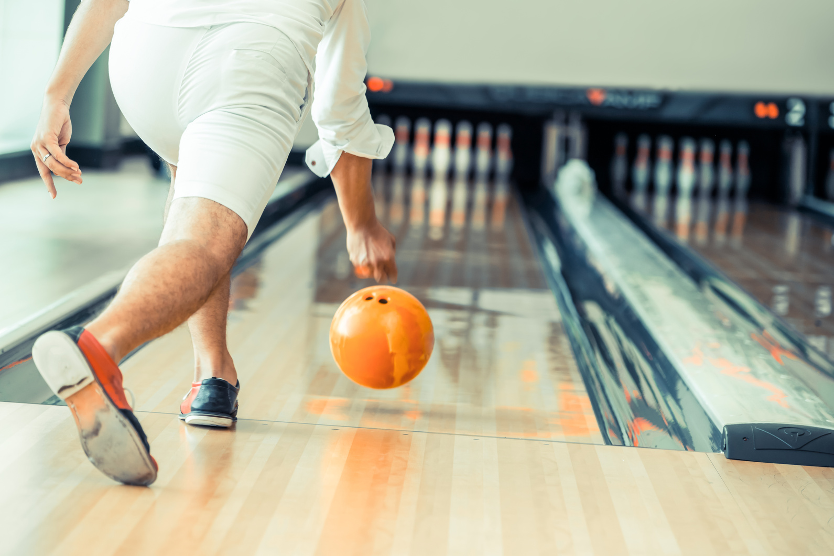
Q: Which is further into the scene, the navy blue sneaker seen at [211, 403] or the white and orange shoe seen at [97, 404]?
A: the navy blue sneaker
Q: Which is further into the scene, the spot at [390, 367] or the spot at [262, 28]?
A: the spot at [390, 367]
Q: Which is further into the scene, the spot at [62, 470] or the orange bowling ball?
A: the orange bowling ball
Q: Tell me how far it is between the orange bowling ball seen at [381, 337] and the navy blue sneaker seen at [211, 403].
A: 0.38 m
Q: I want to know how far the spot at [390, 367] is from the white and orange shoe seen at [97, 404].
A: 0.75 m
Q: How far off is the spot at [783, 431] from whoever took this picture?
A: 2.42 m
